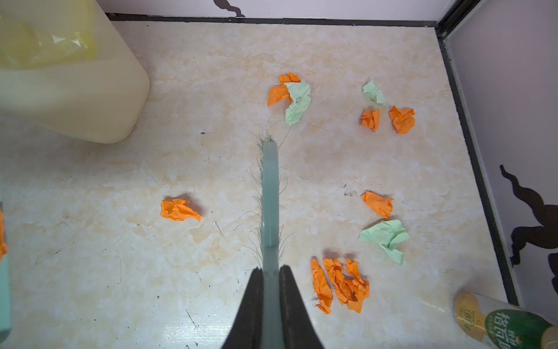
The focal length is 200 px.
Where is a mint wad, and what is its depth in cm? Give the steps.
Position in the image: (386, 236)
Edge pixels: (382, 248), (400, 221)
Apparent size = sqrt((400 - 382)^2 + (248 - 221)^2) = 32 px
True size: about 5.8 cm
Depth = focal length * true size / apparent size = 200 * 5.8 / 32 = 36.2 cm
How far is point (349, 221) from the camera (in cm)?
37.5
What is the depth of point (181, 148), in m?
0.41
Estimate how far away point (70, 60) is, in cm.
25.4
